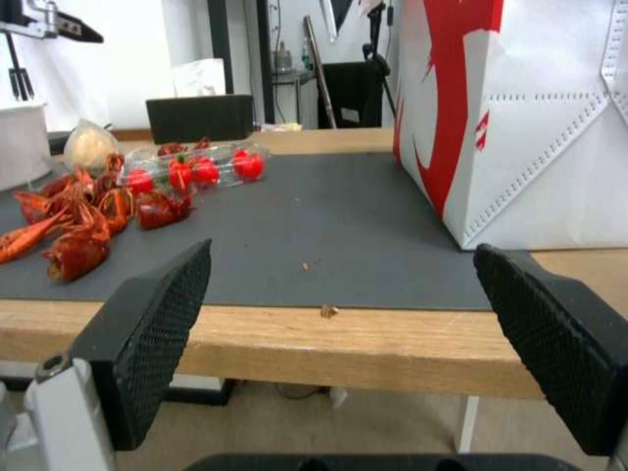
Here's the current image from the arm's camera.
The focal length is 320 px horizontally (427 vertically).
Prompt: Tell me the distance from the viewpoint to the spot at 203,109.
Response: 73.8 centimeters

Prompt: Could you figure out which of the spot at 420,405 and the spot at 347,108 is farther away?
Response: the spot at 347,108

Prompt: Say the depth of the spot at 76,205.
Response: 32.4 centimeters

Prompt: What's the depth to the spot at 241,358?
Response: 20.9 centimeters

